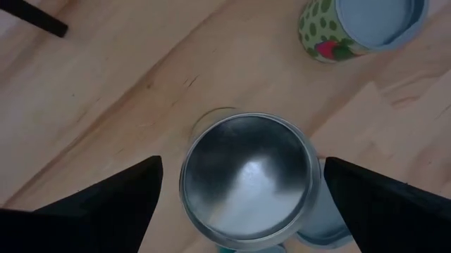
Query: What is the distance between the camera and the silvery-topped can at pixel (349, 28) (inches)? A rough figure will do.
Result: 6 inches
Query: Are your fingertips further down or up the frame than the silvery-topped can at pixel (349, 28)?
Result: down
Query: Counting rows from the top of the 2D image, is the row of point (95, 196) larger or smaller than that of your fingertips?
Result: larger
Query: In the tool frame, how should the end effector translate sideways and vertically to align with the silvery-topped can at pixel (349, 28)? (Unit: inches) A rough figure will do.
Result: right: 3 inches, then up: 3 inches
